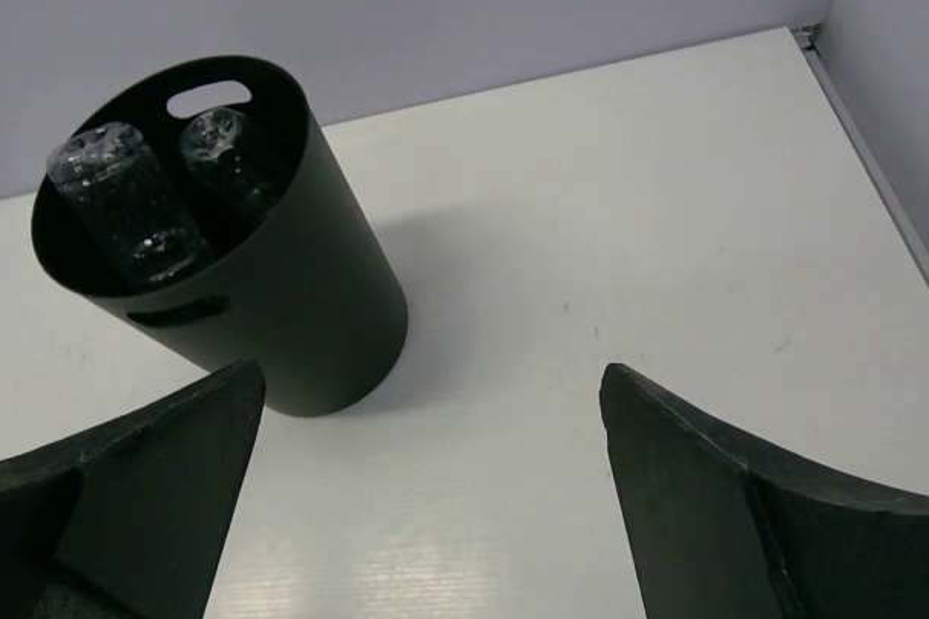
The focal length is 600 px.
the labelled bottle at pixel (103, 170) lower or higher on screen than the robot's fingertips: Higher
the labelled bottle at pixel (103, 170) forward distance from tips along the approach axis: 22.8cm
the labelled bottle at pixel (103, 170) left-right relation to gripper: Left
